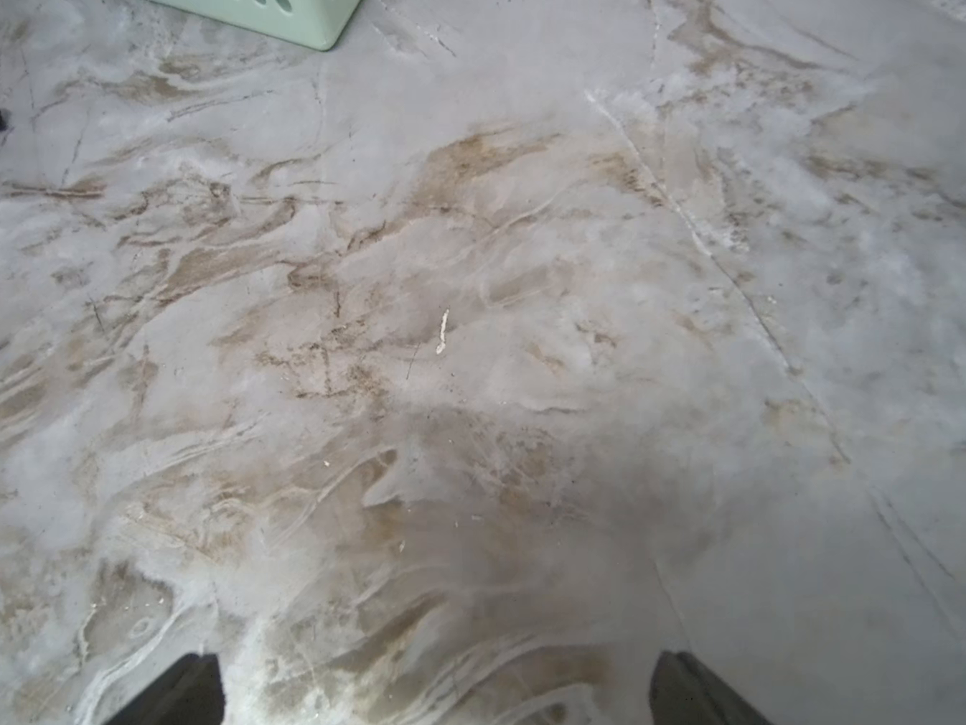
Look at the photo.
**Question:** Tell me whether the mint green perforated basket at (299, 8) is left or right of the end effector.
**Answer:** Left.

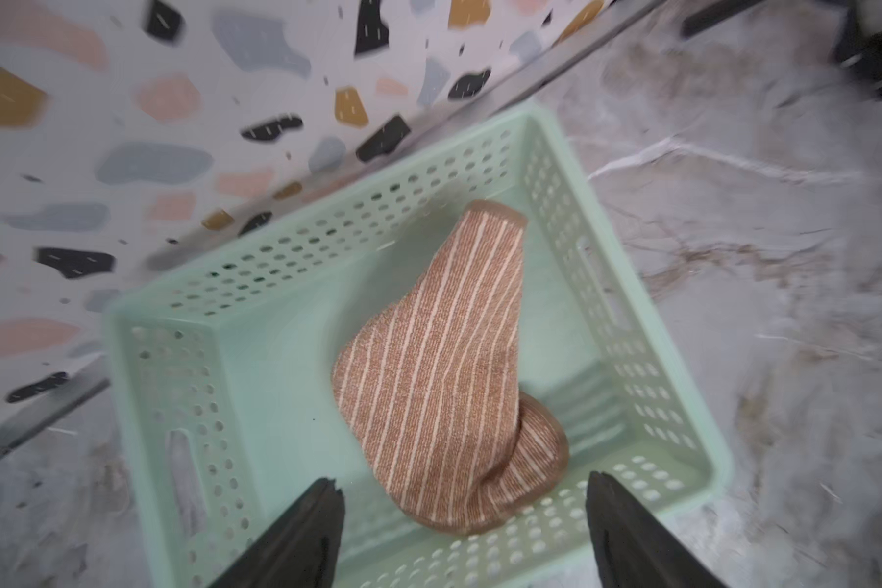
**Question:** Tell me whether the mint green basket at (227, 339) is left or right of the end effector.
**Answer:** Left.

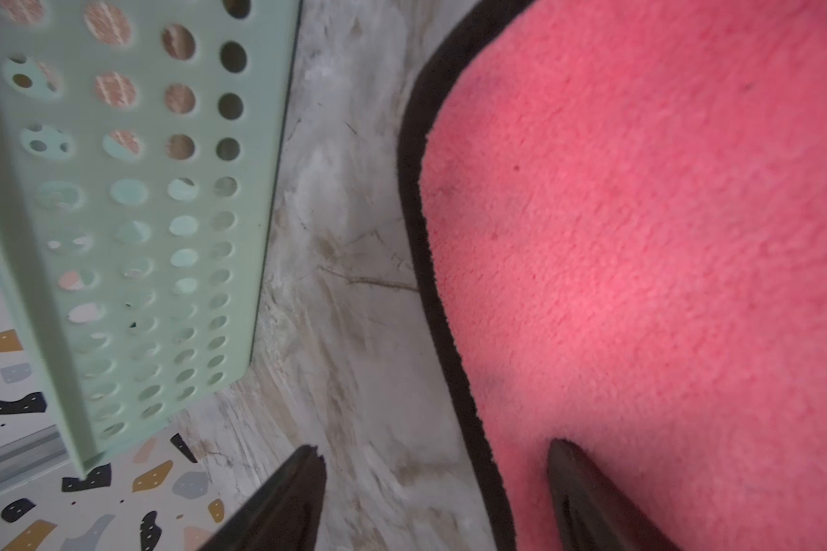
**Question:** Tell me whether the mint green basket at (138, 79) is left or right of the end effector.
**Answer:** Left.

